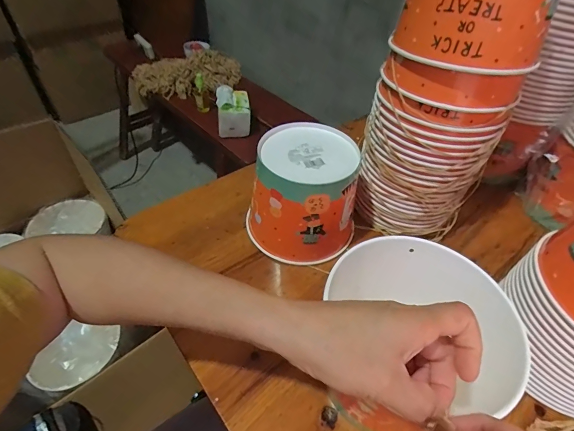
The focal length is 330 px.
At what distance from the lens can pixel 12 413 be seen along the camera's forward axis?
0.54 meters

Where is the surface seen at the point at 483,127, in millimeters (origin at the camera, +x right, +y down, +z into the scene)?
(232, -104, 394)

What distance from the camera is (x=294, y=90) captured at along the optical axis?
1.35 meters

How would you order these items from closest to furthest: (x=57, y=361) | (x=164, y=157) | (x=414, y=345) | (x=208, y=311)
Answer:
(x=414, y=345), (x=208, y=311), (x=57, y=361), (x=164, y=157)

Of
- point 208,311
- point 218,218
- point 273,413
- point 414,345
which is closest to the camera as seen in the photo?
point 414,345

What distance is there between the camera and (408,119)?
406mm

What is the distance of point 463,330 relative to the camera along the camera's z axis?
0.701 ft

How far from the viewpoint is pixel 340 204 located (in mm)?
419

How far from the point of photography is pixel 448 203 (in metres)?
0.47

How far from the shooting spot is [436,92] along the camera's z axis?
37.6 centimetres

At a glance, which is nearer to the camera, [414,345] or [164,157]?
[414,345]

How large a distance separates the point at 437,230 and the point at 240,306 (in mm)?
391

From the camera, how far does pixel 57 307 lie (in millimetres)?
239

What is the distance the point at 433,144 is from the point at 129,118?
4.815 feet

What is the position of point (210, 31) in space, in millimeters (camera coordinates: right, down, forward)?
(-378, -915, 1656)

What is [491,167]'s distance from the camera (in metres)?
0.59

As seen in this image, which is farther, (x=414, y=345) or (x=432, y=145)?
(x=432, y=145)

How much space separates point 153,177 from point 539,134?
146.1 cm

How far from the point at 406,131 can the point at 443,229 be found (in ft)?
0.61

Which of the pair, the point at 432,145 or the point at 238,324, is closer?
the point at 238,324

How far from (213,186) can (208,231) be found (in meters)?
0.10

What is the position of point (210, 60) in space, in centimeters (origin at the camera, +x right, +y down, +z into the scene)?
(-28.3, -57.8, 124.1)

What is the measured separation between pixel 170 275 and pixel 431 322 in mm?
180
